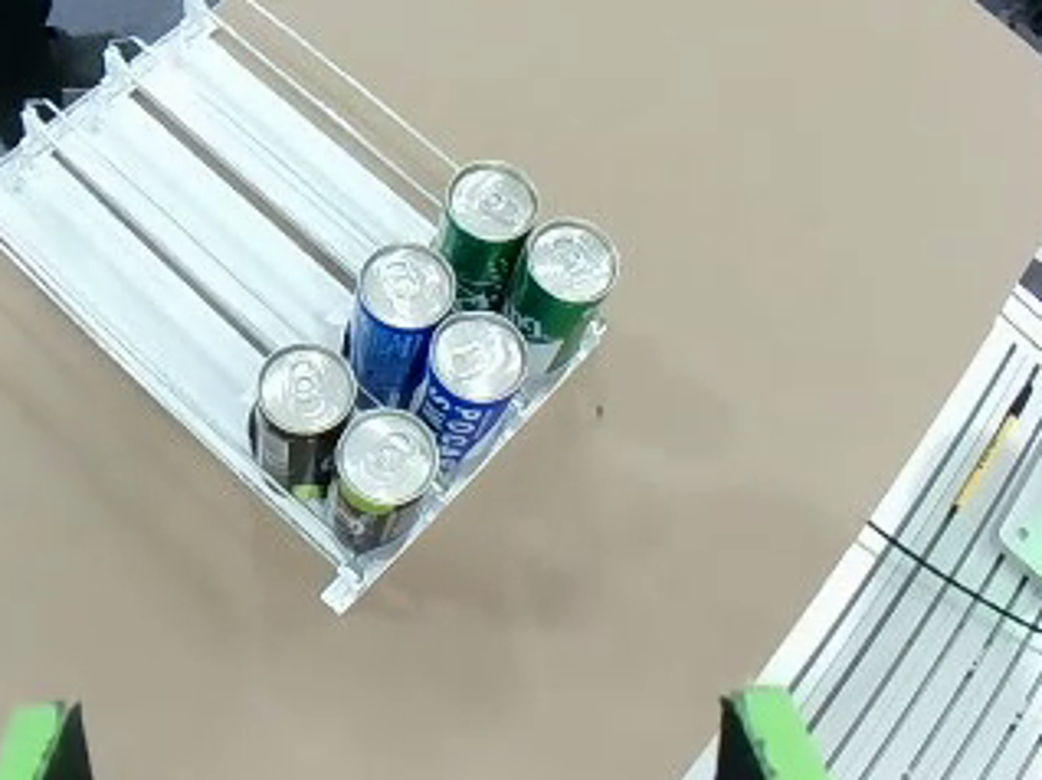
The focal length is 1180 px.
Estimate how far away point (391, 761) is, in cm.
65.1
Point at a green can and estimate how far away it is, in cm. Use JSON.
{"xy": [486, 211], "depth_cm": 63.9}
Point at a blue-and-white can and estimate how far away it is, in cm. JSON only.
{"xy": [480, 355], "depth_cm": 60.2}
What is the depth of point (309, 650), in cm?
67.1
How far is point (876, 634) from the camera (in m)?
0.860
